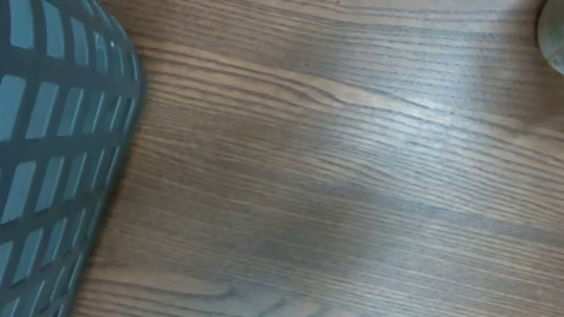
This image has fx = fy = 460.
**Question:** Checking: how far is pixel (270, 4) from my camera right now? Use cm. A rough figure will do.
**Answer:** The camera is 33 centimetres from pixel (270, 4).

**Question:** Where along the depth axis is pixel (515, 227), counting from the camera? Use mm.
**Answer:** I'd say 313 millimetres.

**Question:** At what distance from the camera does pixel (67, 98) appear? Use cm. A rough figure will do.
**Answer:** 22 centimetres.

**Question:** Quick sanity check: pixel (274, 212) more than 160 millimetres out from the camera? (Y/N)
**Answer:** Y

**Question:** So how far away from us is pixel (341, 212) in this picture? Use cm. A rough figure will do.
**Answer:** Maybe 33 centimetres.

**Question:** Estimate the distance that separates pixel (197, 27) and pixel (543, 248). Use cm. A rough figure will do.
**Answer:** Approximately 30 centimetres.

